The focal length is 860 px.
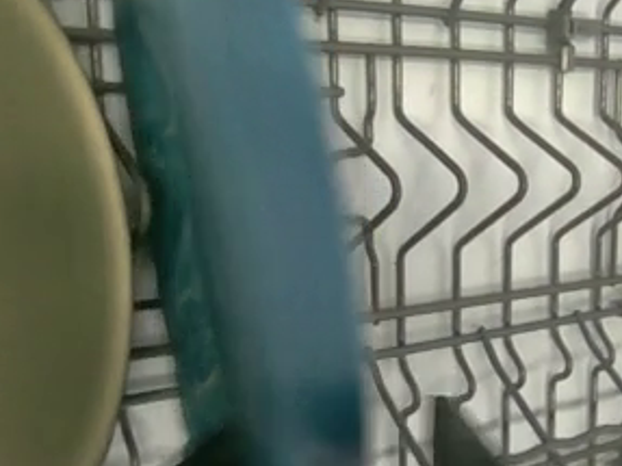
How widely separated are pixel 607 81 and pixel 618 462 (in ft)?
0.62

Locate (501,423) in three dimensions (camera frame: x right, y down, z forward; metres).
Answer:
(0.086, 0.085, 0.372)

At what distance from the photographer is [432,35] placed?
0.34m

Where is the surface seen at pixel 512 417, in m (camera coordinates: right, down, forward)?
(0.091, 0.083, 0.374)

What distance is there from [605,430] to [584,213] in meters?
0.11

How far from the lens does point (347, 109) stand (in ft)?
1.06

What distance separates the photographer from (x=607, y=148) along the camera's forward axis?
1.294 ft

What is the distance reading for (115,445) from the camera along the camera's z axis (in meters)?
0.28

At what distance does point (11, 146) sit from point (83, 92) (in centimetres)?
3.3

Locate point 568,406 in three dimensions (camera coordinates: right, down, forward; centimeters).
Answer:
(12.3, 8.2, 39.2)

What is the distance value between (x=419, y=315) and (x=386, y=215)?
4.3 cm

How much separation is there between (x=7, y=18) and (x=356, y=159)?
0.16 m

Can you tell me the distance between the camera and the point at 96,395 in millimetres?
216

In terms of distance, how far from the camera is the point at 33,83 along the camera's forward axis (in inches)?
7.97

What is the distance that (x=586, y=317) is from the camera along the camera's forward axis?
0.39 m

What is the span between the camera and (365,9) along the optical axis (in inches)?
12.69

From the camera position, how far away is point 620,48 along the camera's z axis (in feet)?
1.29

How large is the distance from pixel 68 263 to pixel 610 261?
10.94 inches
